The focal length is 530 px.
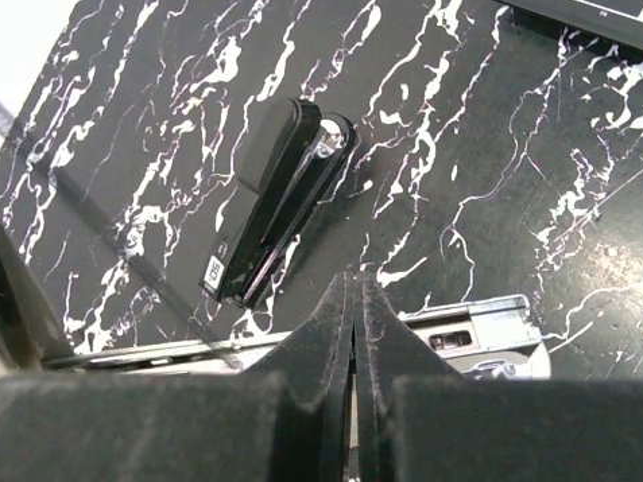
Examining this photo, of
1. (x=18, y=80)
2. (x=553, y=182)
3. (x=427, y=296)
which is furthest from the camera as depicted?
(x=18, y=80)

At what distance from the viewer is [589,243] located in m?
0.28

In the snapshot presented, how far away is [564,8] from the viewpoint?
0.29 metres

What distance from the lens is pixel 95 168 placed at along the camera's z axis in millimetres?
497

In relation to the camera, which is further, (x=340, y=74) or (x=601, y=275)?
(x=340, y=74)

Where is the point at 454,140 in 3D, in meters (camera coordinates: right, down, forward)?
(0.085, -0.064, 0.329)

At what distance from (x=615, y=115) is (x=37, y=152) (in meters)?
0.52

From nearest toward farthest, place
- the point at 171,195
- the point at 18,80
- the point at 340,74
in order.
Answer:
the point at 340,74 < the point at 171,195 < the point at 18,80

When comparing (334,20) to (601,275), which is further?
(334,20)

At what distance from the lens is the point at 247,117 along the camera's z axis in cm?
41.7

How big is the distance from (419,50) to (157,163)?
241 mm

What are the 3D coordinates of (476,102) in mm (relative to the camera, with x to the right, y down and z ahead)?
(98, -88, 325)

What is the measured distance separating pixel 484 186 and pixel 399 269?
0.243 feet

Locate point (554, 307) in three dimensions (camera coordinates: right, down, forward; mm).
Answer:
(130, 37, 286)

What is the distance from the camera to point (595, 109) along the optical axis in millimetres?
289

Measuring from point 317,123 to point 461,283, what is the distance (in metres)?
0.14

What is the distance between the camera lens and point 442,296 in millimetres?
318

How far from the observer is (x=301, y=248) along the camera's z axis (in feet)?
1.23

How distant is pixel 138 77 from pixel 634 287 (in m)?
0.43

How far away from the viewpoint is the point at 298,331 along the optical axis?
4.05 inches

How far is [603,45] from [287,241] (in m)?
0.24

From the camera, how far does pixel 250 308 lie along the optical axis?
1.269ft

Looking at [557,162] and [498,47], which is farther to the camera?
[498,47]
